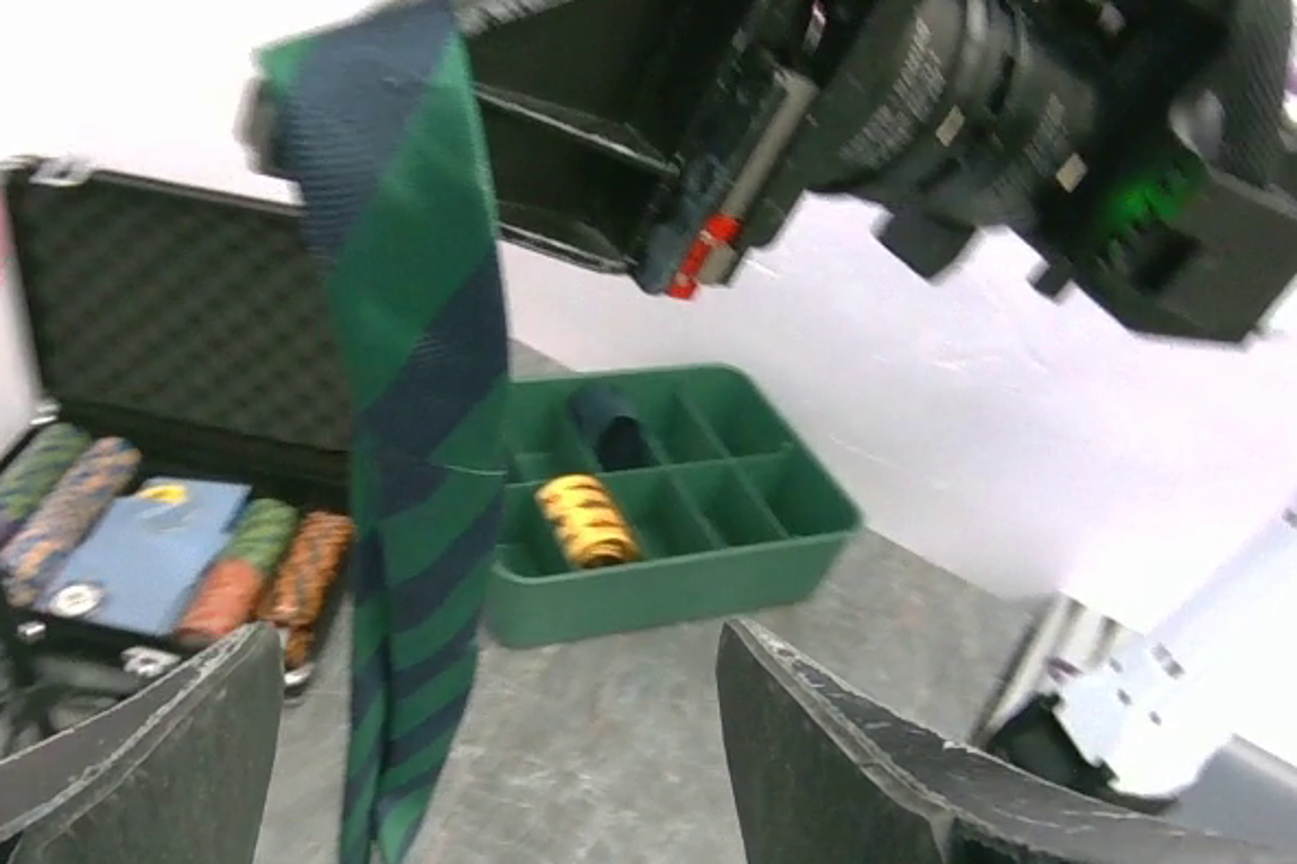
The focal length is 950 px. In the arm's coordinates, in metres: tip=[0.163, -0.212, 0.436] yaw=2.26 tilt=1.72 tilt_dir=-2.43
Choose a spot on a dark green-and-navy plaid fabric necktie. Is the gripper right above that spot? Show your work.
Dark green-and-navy plaid fabric necktie: pixel (383, 158)
Spot straight below the gripper: below the image
Error right in the image ≈ -0.026 m
Error up in the image ≈ 0.063 m
Image right, in the arm's axes = (cos(yaw), sin(yaw)) = (cos(2.26), sin(2.26)) = (-0.636, 0.772)
Image up, in the arm's axes = (-sin(yaw), cos(yaw)) = (-0.772, -0.636)
Move = error right × image right + error up × image up = -0.026 × (-0.636, 0.772) + 0.063 × (-0.772, -0.636) = (-0.032, -0.060) m
Goal = tip + move = (0.163, -0.212) + (-0.032, -0.060) = (0.131, -0.272) m
Distance to move = √((-0.032)² + (-0.060)²) = 0.068 m
Lined up (within 0.02 m)? 0.068 ≥ 0.02, so no
